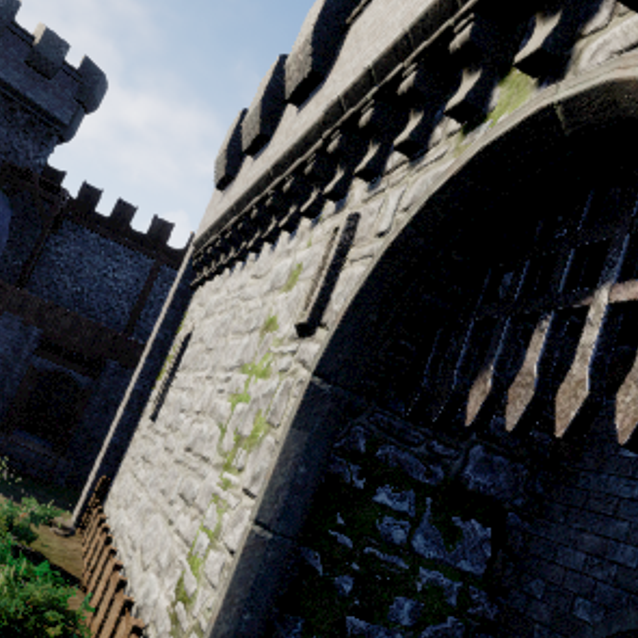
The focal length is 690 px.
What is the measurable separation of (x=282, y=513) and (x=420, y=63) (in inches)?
184

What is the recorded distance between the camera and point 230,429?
940cm

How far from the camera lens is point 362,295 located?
20.9ft

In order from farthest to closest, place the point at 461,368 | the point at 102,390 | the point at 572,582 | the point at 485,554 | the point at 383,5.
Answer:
the point at 102,390 → the point at 383,5 → the point at 485,554 → the point at 572,582 → the point at 461,368

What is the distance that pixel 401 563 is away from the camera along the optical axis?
690 cm

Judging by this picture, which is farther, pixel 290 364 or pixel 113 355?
pixel 113 355

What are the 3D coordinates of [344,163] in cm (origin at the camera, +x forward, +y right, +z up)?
(913, 27, 205)

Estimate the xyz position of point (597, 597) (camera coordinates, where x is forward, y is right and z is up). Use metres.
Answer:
(6.36, 2.31, -2.37)

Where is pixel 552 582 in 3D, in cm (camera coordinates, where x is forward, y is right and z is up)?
(686, 210, -244)

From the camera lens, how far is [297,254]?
10135 mm

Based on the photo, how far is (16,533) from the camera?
45.0 ft

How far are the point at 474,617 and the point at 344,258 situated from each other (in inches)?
153

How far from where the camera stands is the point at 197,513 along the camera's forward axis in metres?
9.08

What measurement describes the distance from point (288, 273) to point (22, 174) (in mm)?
23088

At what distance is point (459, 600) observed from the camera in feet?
23.3

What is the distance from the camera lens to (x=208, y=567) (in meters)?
7.65

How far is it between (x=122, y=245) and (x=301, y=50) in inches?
915

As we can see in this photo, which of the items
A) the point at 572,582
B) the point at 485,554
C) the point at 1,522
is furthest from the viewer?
the point at 1,522

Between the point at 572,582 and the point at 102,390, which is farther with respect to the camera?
the point at 102,390

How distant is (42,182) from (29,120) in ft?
10.8

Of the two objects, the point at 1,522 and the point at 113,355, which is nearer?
the point at 1,522

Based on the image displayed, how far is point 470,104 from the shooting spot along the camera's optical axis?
6.22 metres

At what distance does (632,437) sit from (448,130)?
362cm
